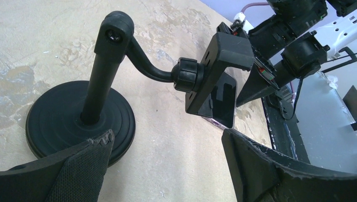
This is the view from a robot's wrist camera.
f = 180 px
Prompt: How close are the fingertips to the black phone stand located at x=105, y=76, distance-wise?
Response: Estimated at 0.068 m.

